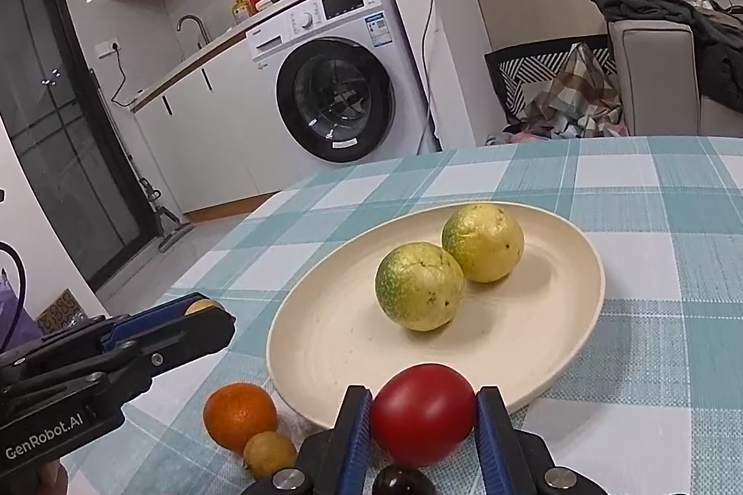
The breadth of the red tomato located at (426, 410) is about 3.1 cm.
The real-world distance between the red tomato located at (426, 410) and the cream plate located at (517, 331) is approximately 13.1 cm.
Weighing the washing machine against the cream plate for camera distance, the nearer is the cream plate.
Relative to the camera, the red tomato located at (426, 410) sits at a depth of 11.3 cm.
